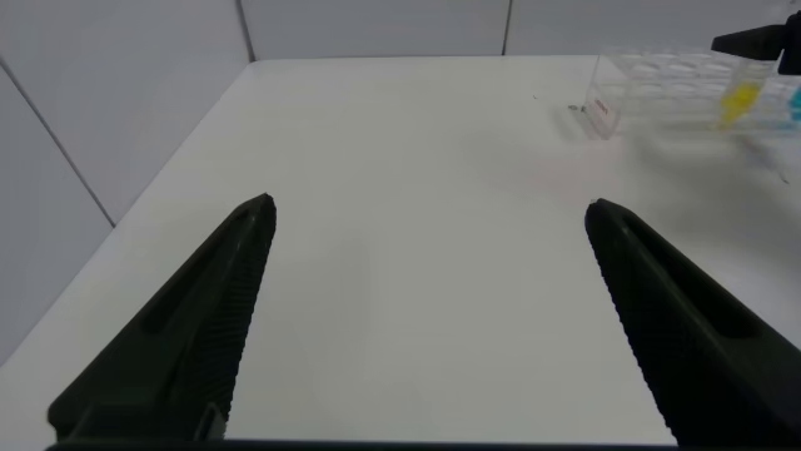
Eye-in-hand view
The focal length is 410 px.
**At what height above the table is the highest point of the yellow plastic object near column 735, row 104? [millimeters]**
Its top is 53 mm up.

